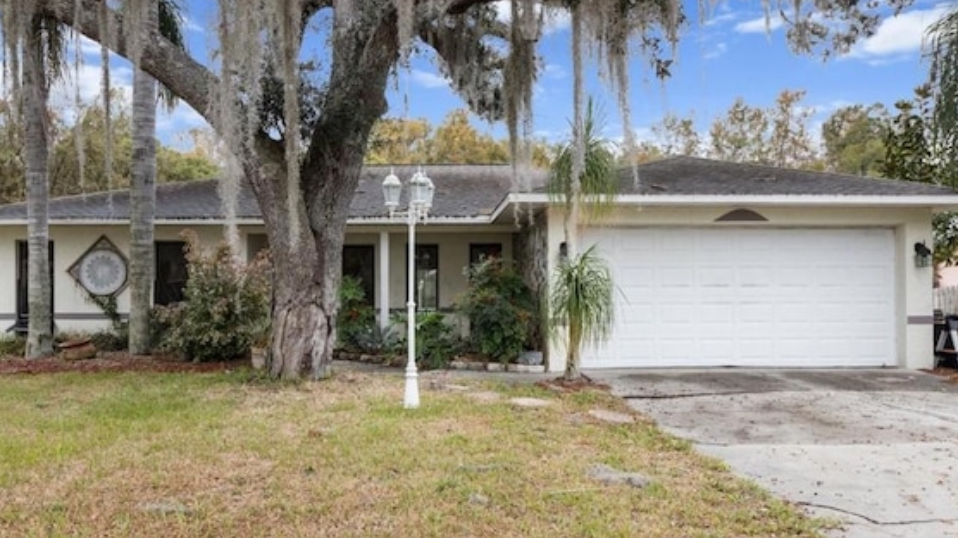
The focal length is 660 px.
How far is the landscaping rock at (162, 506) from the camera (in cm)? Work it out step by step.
Endpoints: (140, 507), (189, 506)
True span ≈ 26.4 cm
Span in the image = sqrt((189 - 140)^2 + (507 - 506)^2) = 49 px
Distance = focal length * true span / span in the image = 660 * 26.4 / 49 = 355.6 cm
